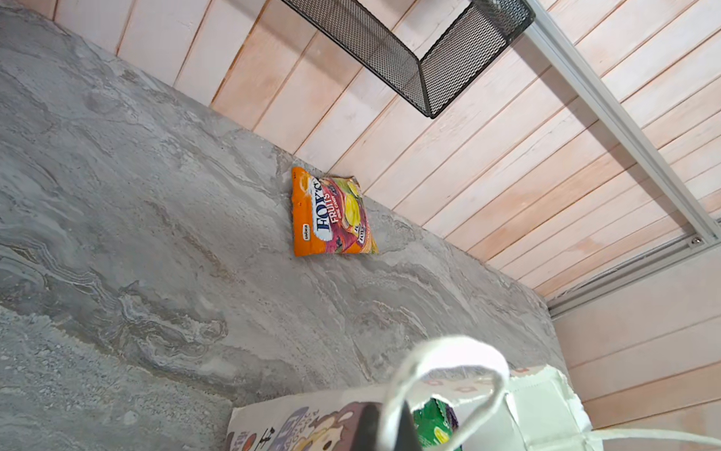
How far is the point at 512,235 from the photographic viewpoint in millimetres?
798

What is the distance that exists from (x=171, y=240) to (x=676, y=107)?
0.742m

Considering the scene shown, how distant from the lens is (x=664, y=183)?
0.622 meters

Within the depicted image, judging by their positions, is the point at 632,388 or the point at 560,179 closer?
the point at 560,179

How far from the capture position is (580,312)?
94.5cm

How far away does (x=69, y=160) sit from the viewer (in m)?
0.409

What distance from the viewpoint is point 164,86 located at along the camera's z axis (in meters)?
0.529

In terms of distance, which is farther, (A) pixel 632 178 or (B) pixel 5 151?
(A) pixel 632 178

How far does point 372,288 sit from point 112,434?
0.349m

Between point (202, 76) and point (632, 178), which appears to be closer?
point (202, 76)

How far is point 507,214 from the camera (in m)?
0.750

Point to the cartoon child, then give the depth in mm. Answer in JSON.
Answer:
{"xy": [309, 449], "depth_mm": 254}

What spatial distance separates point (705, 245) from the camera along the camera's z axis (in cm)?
76.1

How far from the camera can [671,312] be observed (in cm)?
79.2

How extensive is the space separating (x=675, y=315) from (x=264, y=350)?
2.777ft

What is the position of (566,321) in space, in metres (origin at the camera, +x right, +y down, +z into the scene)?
(0.527, 0.227, 0.968)

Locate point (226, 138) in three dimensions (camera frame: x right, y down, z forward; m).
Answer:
(-0.187, -0.116, 0.552)

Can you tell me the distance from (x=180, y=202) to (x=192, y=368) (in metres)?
0.177
